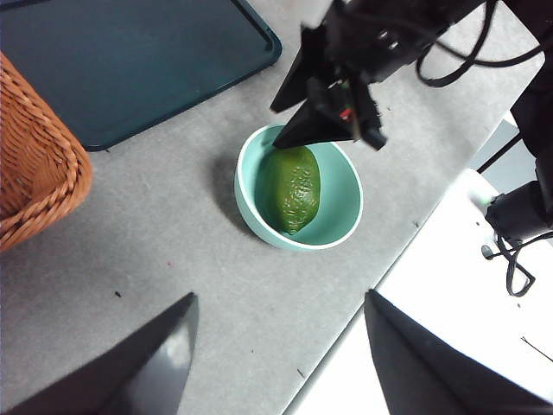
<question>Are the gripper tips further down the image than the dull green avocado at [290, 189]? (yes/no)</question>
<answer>Yes.</answer>
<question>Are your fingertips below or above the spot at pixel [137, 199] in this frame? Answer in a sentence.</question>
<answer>In the frame, the fingertips are below the spot at pixel [137, 199].</answer>
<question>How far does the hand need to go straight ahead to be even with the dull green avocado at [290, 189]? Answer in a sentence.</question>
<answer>Looking down the gripper's axis, the fingertips are behind the dull green avocado at [290, 189] by 0.224 m.</answer>
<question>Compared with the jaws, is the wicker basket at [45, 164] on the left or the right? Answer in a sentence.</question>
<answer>Relative to the end effector, the wicker basket at [45, 164] falls on the left.</answer>
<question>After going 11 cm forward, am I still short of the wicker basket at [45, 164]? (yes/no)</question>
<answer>Yes</answer>
